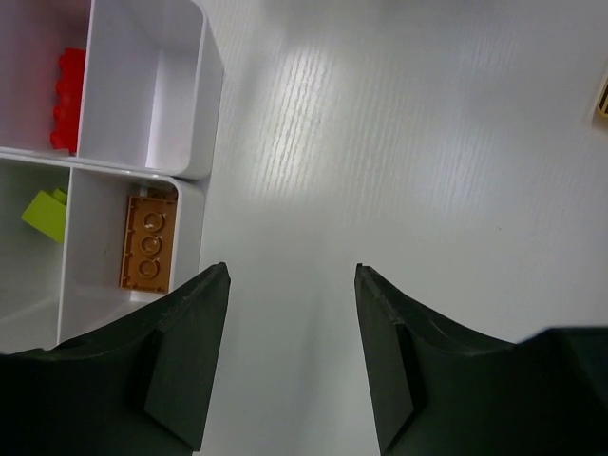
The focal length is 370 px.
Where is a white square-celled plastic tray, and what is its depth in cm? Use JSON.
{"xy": [204, 114], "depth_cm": 22.4}
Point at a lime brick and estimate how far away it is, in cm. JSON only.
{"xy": [43, 213], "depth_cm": 20.2}
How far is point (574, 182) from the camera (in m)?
0.288
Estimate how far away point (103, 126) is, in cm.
19.5
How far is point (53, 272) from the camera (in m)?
0.258
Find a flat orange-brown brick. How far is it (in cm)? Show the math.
Position in the image: (147, 244)
Opposite edges: (143, 290), (153, 197)
Size in pixels = √((153 − 143)² + (290 − 197)²) = 94 px
Actual size ≈ 6.4 cm
Depth = focal length × actual size ÷ size in pixels = 370 × 6.4 ÷ 94 = 25.2 cm
